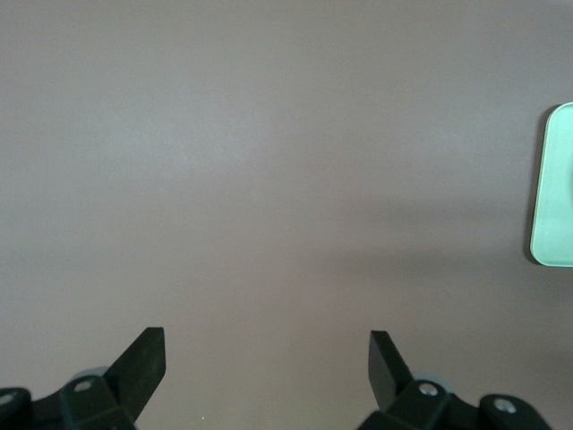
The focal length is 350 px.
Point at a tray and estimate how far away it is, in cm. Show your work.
Pixel: (555, 188)
Opposite edges: (551, 112), (551, 266)
Span in pixels = 266 - 112 = 154 px
Physical span ≈ 25.4 cm
Distance = focal length · physical span / span in pixels = 350 · 25.4 / 154 = 57.7 cm
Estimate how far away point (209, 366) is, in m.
0.631
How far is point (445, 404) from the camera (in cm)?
9.8
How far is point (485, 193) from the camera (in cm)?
57.4
